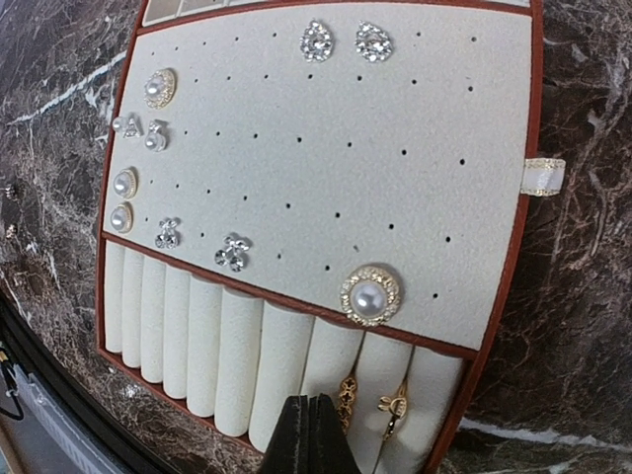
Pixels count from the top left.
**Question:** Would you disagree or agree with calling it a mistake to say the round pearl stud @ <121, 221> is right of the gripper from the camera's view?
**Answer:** agree

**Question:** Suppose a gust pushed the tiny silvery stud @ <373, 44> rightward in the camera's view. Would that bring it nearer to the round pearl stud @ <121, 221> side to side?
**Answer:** no

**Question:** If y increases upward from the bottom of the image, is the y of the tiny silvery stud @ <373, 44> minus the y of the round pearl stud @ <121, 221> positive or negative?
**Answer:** positive

